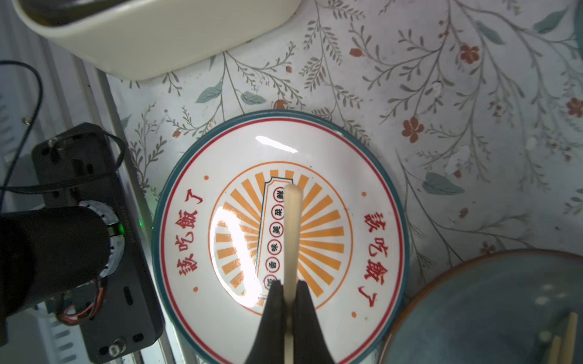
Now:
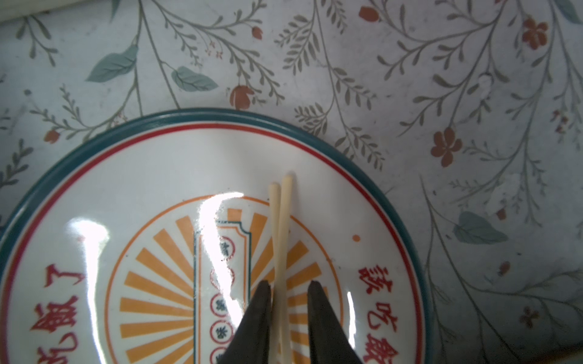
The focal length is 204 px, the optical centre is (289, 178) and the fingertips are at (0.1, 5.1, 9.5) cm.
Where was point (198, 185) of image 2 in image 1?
[265, 155]
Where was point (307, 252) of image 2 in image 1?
[332, 202]
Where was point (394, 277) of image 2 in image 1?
[386, 219]
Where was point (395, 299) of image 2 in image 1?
[387, 234]
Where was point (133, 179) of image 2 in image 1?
[228, 150]
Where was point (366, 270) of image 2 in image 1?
[369, 215]
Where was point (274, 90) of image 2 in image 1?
[299, 101]
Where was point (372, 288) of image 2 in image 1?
[372, 228]
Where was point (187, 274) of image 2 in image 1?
[258, 207]
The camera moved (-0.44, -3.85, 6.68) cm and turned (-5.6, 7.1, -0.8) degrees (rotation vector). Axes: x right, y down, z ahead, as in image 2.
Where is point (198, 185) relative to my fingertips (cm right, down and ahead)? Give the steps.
Same point in image 1: (265, 155)
Lens distortion: small
Without the rotation = (265, 155) rotated by (5.6, -7.1, 0.8) degrees = (239, 133)
Disparity in y = 133 - 185 = -52 px
Pixels from centre = 133 - 178 = -45 px
Depth = (focal length * move down - pixels from centre * move ahead) / disparity = (204 * (-3.85) - (-45) * 6.68) / (-52) = (-785.4 - (-300.6)) / (-52) = -484.8 / (-52) = 9.3 cm
Right of the camera = (x - centre x) * depth / focal length = (198 - 289) * 9.3 / 204 = -4.1 cm
Down from the camera = (y - centre y) * depth / focal length = (185 - 178) * 9.3 / 204 = 0.3 cm
Offset = (right, down, depth) - fingertips = (-4.1, 0.3, 9.3) - (0.1, 5.1, 9.5) = (-4.2, -4.8, -0.2) cm
Between the fingers? no
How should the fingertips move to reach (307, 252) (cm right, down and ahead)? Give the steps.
Same point in image 1: (332, 202)
Lens distortion: small
Without the rotation = (332, 202) rotated by (5.6, -7.1, 0.8) degrees = (306, 182)
Disparity in y = 182 - 252 = -70 px
Pixels from centre = 182 - 178 = 4 px
Depth = (focal length * move down - pixels from centre * move ahead) / disparity = (204 * (-3.85) - 4 * 6.68) / (-70) = (-785.4 - 26.72) / (-70) = -812.12 / (-70) = 11.6 cm
Right of the camera ~ 1.0 cm
Down from the camera ~ 3.9 cm
Offset = (right, down, depth) - fingertips = (1.0, 3.9, 11.6) - (0.1, 5.1, 9.5) = (0.9, -1.2, 2.1) cm
Between the fingers? no
